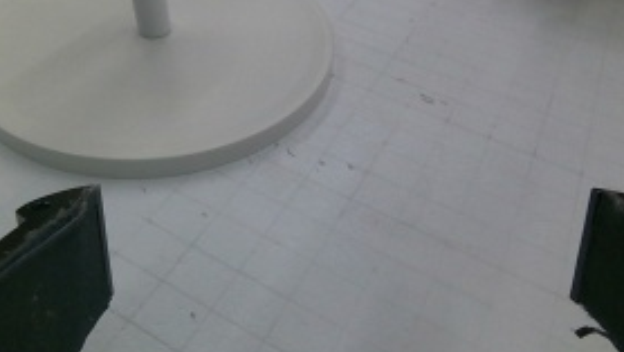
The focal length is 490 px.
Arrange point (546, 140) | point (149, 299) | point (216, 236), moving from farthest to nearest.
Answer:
point (546, 140) → point (216, 236) → point (149, 299)

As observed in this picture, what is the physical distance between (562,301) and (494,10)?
9.21 inches

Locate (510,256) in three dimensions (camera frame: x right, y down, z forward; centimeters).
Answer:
(8.7, 3.5, 21.6)

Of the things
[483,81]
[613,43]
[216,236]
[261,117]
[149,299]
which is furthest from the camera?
[613,43]

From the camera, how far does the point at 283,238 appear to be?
0.210m

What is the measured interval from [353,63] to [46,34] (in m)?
0.179

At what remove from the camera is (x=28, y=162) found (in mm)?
222

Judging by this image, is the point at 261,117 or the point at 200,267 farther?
the point at 261,117

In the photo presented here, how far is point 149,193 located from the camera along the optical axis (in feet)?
0.713

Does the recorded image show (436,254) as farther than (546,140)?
No

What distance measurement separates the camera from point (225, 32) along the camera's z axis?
28.9 cm

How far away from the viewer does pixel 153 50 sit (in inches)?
10.63

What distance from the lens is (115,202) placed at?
0.212 metres

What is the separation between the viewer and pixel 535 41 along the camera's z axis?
1.105ft

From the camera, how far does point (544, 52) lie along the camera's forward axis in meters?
0.328

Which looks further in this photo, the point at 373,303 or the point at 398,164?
the point at 398,164

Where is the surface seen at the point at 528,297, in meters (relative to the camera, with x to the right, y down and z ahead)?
(0.089, 0.050, 0.204)

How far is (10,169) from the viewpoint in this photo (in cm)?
21.8

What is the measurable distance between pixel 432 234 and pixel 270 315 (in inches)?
3.22

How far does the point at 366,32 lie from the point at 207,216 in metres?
0.178

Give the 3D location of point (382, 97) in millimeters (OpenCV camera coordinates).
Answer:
(40, -45, 280)

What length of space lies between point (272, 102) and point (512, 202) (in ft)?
0.421

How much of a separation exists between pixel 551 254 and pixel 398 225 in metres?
0.068
